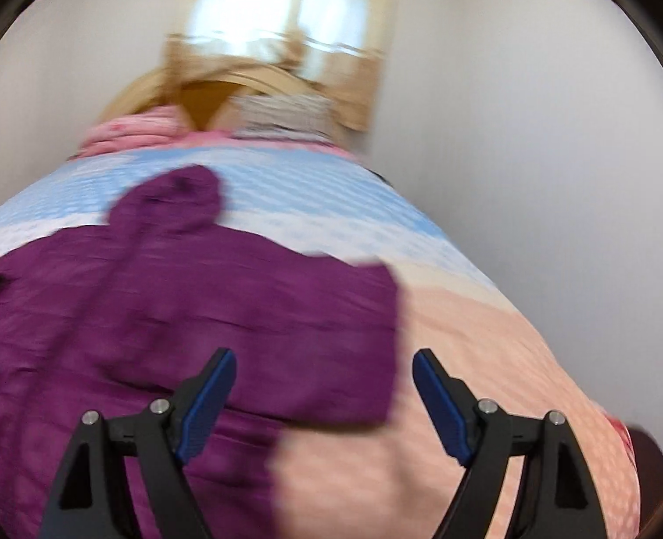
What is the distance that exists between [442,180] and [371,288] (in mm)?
1652

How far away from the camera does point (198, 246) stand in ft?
1.037

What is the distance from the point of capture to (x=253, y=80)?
1317 mm

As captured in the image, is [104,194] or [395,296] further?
[104,194]

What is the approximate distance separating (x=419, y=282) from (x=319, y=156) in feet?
2.803

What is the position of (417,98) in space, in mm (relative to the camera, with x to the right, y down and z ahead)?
(609, -1207, 1554)

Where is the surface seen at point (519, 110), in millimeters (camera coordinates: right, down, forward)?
(936, -795, 915)

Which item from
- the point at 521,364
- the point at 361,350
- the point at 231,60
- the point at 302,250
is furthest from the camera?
the point at 231,60

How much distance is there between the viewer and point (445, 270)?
1.398 feet

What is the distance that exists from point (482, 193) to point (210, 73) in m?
1.755

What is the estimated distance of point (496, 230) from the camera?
1.224 meters

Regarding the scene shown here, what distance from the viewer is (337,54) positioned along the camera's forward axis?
53.22 inches

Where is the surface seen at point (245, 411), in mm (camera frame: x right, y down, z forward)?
(-58, 95, 157)

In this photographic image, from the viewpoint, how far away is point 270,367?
0.190 meters

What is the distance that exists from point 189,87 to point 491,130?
1.797 meters

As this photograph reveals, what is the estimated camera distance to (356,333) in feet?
0.747

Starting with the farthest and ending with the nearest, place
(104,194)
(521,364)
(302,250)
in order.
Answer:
1. (104,194)
2. (302,250)
3. (521,364)

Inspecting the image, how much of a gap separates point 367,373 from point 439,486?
10.9 cm

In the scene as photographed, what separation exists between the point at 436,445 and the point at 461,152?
1.682m

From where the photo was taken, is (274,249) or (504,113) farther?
(504,113)

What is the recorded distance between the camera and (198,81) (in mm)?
1229

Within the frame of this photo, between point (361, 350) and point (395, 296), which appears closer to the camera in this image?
point (361, 350)

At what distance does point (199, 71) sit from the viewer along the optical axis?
1165 millimetres
